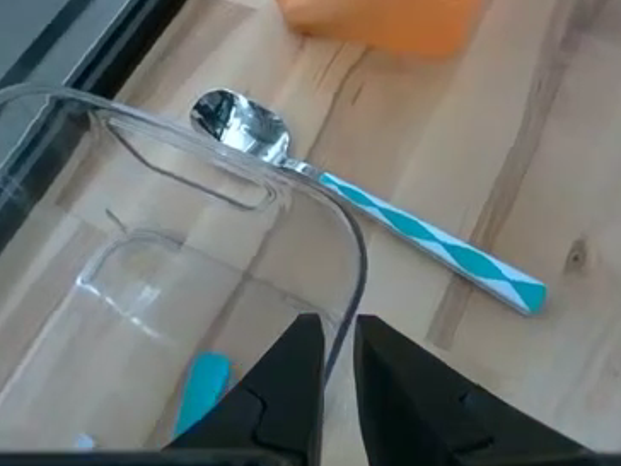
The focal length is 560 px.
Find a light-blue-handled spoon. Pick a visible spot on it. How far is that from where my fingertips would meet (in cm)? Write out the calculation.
Where the fingertips would meet: pixel (339, 337), depth ≈ 11.0 cm
Light-blue-handled spoon: pixel (232, 116), depth ≈ 29.4 cm
Forward = object depth − fingertip depth = 29.4 − 11.0 = 18.4 cm
Right of the fingertips ≈ -3.9 cm
Down from the fingertips ≈ -8.5 cm
Distance = √(forward² + right² + down²) = √(18.4² + (-3.9)² + (-8.5)²) = 20.6 cm
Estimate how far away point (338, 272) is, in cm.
27.4
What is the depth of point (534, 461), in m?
0.043
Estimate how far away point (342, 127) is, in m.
0.308
